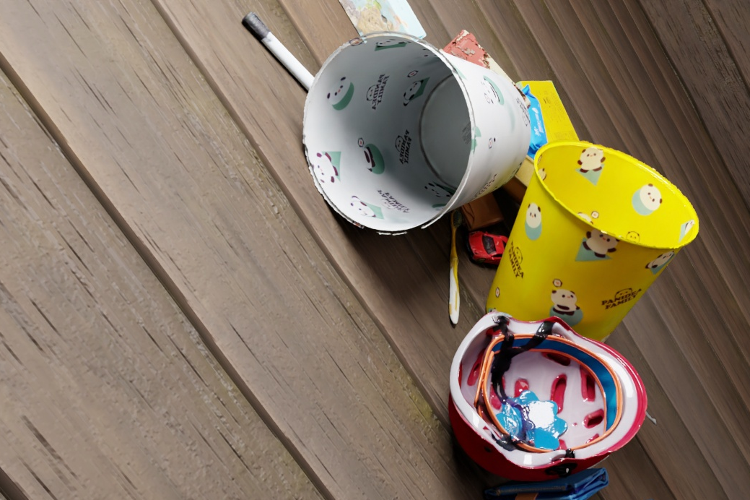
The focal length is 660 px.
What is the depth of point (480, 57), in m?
1.071
